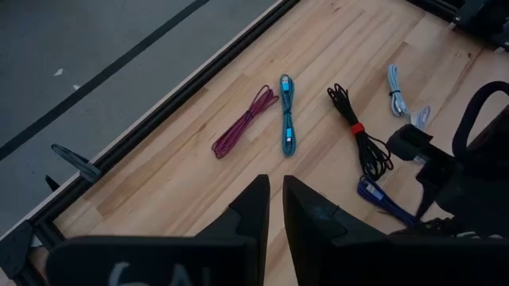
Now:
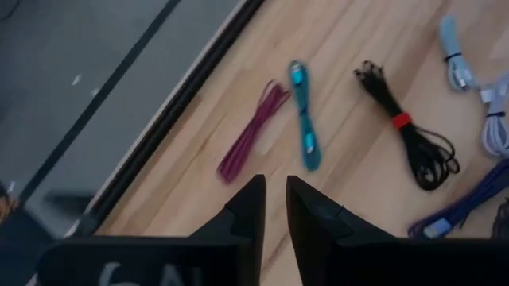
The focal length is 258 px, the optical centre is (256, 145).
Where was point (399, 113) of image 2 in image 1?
[356, 123]
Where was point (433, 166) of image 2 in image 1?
[375, 163]
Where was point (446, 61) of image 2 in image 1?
[390, 95]
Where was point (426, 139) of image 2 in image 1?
[373, 143]
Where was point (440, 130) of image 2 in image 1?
[382, 140]
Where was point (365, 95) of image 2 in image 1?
[333, 109]
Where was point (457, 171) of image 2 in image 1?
[392, 168]
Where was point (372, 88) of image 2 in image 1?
[339, 104]
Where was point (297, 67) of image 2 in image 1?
[286, 79]
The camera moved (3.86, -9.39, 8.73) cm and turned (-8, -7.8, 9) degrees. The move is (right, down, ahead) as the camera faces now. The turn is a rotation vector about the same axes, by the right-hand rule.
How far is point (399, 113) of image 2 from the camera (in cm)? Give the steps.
In image 1: (356, 123)
Lens distortion: small
Corrected for the turn = (356, 123) rotated by (8, 7.8, -9) degrees = (394, 63)
Disparity in y = 63 - 113 = -50 px
Pixels from centre = 63 - 145 = -82 px
Depth = (focal length · move down - pixels from centre · move ahead) / disparity = (258 · (-9.39) - (-82) · 8.73) / (-50) = (-2422.62 - (-715.86)) / (-50) = -1706.76 / (-50) = 34.1 cm
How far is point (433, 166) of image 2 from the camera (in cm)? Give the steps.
In image 1: (375, 163)
Lens distortion: small
Corrected for the turn = (375, 163) rotated by (8, 7.8, -9) degrees = (420, 104)
Disparity in y = 104 - 166 = -62 px
Pixels from centre = 104 - 145 = -41 px
Depth = (focal length · move down - pixels from centre · move ahead) / disparity = (258 · (-9.39) - (-41) · 8.73) / (-62) = (-2422.62 - (-357.93)) / (-62) = -2064.69 / (-62) = 33.3 cm
